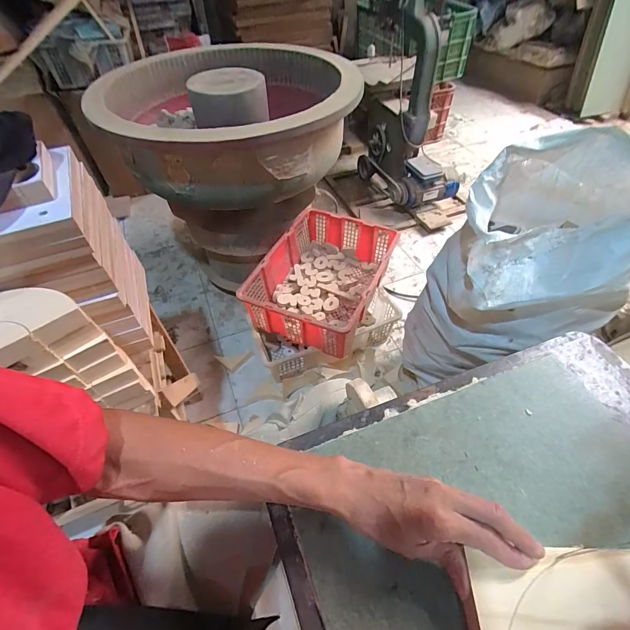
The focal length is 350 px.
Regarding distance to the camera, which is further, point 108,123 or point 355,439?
point 108,123

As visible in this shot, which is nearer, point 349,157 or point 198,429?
point 198,429

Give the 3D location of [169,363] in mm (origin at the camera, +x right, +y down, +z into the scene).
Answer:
(-405, 134, 966)

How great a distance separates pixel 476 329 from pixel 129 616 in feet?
2.53

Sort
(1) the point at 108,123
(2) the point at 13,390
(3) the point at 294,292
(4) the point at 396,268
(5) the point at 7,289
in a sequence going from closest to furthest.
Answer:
(2) the point at 13,390
(5) the point at 7,289
(1) the point at 108,123
(3) the point at 294,292
(4) the point at 396,268

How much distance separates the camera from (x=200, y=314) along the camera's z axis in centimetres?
140.4

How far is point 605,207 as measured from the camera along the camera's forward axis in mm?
730

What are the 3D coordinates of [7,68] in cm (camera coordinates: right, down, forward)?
(-140.5, -112.4, 158.9)

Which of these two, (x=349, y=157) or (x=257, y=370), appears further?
(x=349, y=157)

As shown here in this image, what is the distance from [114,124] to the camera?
874 millimetres

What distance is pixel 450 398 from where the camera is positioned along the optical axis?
15.95 inches

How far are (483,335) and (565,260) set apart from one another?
0.741 feet

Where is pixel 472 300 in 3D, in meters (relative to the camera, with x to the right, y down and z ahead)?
(0.321, -0.030, 0.709)

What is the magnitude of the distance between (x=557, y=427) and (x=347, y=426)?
0.23 m

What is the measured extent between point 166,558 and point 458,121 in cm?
272.8

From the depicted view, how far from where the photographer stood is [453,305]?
807 millimetres

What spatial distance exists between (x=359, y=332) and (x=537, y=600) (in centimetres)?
86.7

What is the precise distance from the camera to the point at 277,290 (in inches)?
46.34

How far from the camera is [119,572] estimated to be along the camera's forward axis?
36.6cm

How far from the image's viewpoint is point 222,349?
1.29 metres

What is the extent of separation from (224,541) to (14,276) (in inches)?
18.01

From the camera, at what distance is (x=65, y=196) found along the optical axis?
1.652 feet

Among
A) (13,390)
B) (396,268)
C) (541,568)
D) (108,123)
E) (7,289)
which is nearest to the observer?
(13,390)
